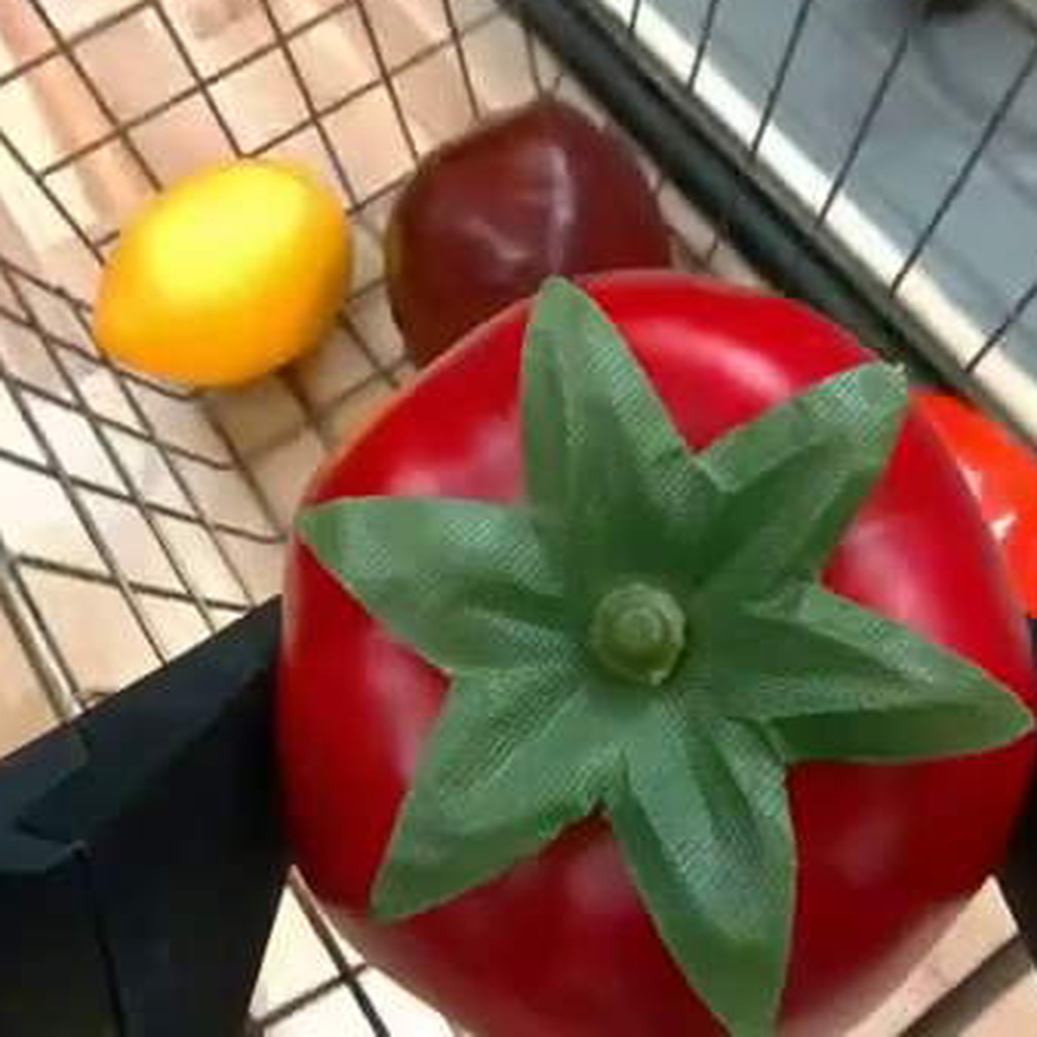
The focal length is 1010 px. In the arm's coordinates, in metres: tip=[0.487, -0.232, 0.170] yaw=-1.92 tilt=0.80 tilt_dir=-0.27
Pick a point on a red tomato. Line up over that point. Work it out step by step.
Red tomato: pixel (641, 669)
Where the gripper would land: (656, 646)
Offset right in the image ≈ -0.001 m
Offset up in the image ≈ -0.011 m
Image right, in the arm's axes = (cos(yaw), sin(yaw)) = (cos(-1.92), sin(-1.92)) = (-0.342, -0.940)
Image up, in the arm's axes = (-sin(yaw), cos(yaw)) = (0.940, -0.342)
Move = offset right × image right + offset up × image up = -0.001 × (-0.342, -0.940) + (-0.011) × (0.940, -0.342) = (-0.010, 0.005) m
Goal = tip + move = (0.487, -0.232) + (-0.010, 0.005) = (0.477, -0.227) m
Distance to move = √((-0.010)² + 0.005²) = 0.011 m
Already lined up (within 0.02 m)? 0.011 < 0.02, so yes
